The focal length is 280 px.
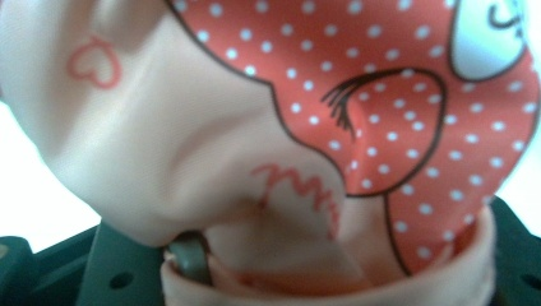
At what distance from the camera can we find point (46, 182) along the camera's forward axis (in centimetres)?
28.2

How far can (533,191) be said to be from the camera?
28.9 centimetres

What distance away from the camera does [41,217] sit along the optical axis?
273 mm

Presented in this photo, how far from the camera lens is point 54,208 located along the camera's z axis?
0.903 feet

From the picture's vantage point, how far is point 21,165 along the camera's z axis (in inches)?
11.26
